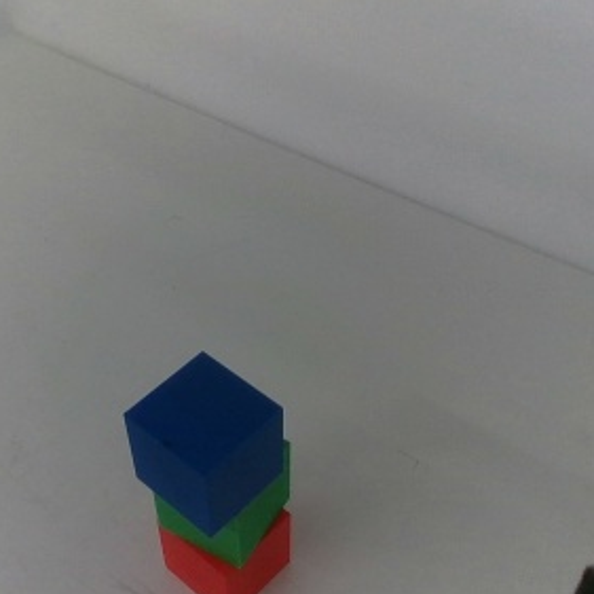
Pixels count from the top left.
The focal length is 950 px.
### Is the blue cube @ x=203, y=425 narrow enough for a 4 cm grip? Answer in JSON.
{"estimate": false}

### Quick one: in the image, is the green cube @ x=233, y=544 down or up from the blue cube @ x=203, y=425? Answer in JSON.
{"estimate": "down"}

